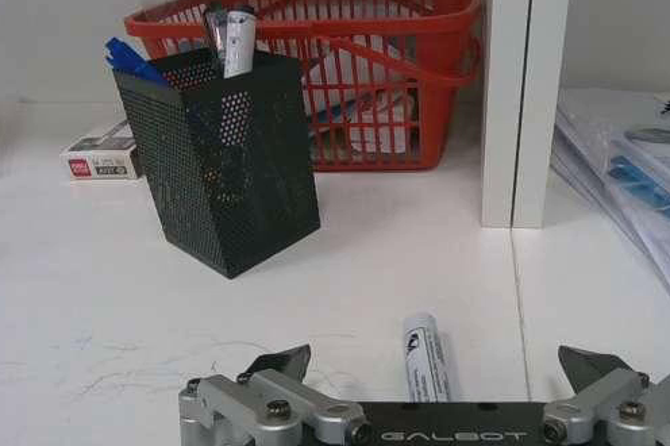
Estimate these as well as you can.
- Confirm or deny: the black pen cup @ x=234, y=165 is wider than 18 cm.
= nope
- How far is the marker @ x=423, y=365 away from the black pen cup @ x=234, y=165 (cm)? Digits only.
= 14.8
- What's the depth to the marker @ x=423, y=365 (cm)? Digits only.
= 22.3
- At what distance from the camera does the table @ x=147, y=339 appear (cm)? Digits only.
= 26.3
